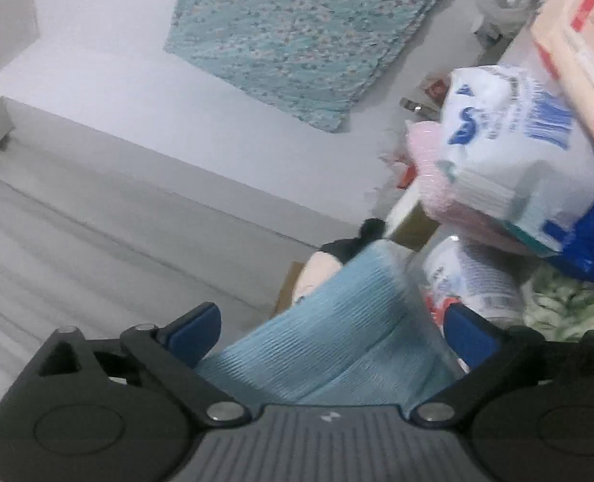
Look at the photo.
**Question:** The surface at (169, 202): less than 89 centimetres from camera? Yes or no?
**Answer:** no

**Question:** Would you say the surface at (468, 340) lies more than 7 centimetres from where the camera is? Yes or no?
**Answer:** yes

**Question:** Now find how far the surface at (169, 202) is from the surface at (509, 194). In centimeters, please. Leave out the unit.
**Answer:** 180

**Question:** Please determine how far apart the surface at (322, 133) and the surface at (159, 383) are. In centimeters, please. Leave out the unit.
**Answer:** 187

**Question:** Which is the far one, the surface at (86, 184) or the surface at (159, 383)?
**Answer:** surface at (86, 184)

